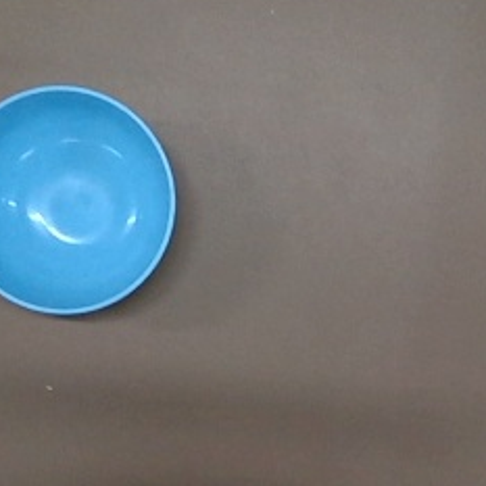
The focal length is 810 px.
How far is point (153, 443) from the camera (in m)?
0.543
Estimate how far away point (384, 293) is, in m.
0.535
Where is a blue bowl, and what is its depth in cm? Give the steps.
Location: (61, 192)
Edge pixels: (61, 86), (61, 313)
Apparent size = 313 - 86 = 227 px
Actual size ~ 13.4 cm
Distance from the camera = focal length * actual size / apparent size = 810 * 13.4 / 227 = 47.8 cm
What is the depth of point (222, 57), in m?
0.519
